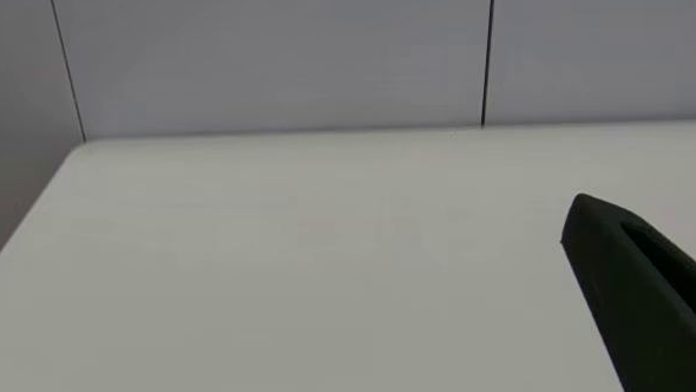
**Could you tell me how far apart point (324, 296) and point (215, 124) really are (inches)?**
11.4 in

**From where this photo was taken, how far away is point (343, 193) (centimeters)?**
64.7 cm

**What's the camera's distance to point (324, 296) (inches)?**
20.9 in

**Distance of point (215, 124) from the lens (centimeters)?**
75.4 cm

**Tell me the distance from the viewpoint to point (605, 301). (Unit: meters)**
0.121 m

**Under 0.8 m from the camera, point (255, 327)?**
yes

